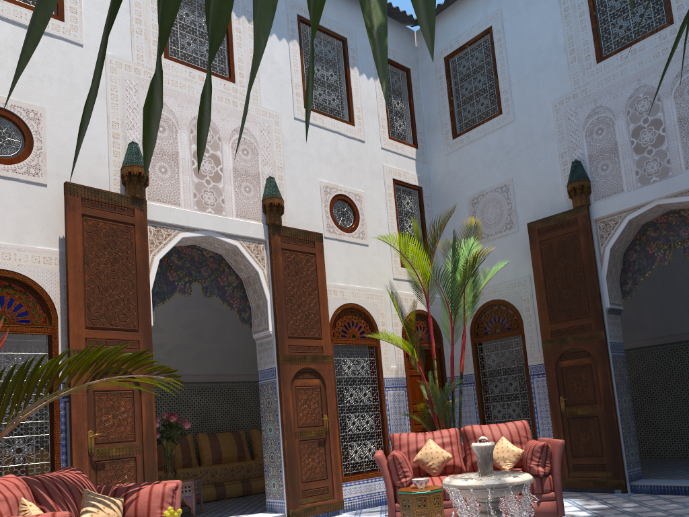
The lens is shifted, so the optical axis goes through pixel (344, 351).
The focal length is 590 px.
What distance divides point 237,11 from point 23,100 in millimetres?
2210

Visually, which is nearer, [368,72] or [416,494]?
[416,494]

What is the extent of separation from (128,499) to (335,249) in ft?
10.5

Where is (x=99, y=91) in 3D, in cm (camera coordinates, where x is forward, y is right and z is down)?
(429, -179, -190)

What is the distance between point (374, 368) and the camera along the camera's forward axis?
19.0 feet

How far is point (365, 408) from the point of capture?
865cm

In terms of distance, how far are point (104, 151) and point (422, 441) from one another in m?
3.20

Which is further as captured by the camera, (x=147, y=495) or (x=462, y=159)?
(x=462, y=159)

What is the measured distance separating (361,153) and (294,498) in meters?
3.48

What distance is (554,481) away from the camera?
13.5ft

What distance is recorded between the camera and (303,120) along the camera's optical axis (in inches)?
219

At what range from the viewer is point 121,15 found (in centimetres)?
449

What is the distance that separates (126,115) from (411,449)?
3320 millimetres

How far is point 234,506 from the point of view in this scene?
18.4ft

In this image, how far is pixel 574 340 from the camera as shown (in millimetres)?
5251

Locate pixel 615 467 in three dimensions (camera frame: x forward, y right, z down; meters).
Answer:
(4.97, 2.29, 0.98)

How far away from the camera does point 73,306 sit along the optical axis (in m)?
3.84

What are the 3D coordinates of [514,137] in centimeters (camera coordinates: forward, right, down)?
(588, 169, -213)

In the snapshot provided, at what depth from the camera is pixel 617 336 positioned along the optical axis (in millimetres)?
5213

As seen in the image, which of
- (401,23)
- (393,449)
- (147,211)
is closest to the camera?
(147,211)

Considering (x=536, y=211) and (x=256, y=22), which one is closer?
(x=256, y=22)

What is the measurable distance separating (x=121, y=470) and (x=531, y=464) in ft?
9.24

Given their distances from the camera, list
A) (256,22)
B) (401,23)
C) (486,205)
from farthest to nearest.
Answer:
(401,23) > (486,205) > (256,22)
